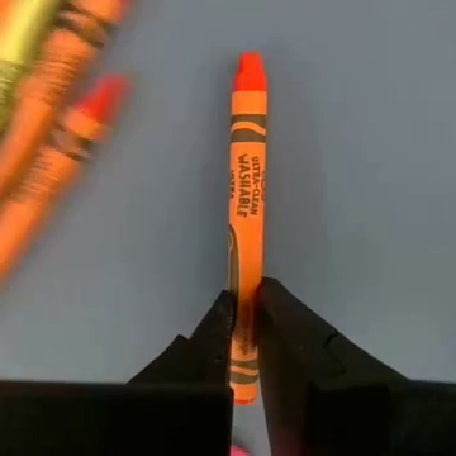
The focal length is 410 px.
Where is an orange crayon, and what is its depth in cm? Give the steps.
Pixel: (62, 156)
Endpoints: (8, 198), (41, 220)
Span in the image = √((41 - 8)² + (220 - 198)²) = 40 px
Physical span ≈ 1.0 cm
Distance from the camera = focal length × physical span / span in the image = 410 × 1.0 / 40 = 10.2 cm
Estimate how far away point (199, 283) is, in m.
0.118
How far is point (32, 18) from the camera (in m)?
0.097
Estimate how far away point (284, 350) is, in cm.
7.0
